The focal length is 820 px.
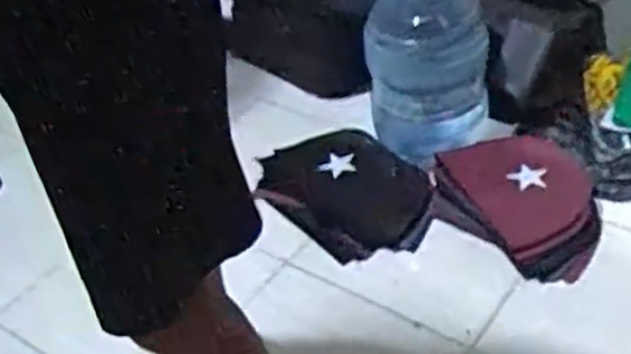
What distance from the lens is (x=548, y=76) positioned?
1.67m

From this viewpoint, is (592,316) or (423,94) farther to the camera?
(423,94)

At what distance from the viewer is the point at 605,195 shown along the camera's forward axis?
1547mm

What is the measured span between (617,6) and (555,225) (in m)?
0.47

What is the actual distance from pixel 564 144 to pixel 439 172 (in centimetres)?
24.1

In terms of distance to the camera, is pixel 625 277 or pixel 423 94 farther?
pixel 423 94

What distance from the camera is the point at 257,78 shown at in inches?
75.70

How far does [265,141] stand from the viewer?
1.76m

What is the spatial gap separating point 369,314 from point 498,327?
223mm

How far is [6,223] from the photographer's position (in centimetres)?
167.2

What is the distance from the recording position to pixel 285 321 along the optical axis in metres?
1.44

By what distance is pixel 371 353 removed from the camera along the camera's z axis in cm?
140.0

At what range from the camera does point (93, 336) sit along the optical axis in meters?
1.45

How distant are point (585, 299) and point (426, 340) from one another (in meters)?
0.28

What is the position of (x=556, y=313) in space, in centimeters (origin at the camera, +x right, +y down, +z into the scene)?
(40.4, 22.8, 136.3)

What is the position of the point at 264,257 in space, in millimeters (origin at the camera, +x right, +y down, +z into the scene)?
(-94, 147, 1509)

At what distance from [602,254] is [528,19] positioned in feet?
1.67

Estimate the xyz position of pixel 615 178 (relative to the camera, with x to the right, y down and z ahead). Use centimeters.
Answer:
(57.2, 0.2, 155.1)

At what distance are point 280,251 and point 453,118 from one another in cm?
41.0

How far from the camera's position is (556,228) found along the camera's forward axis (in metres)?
1.46
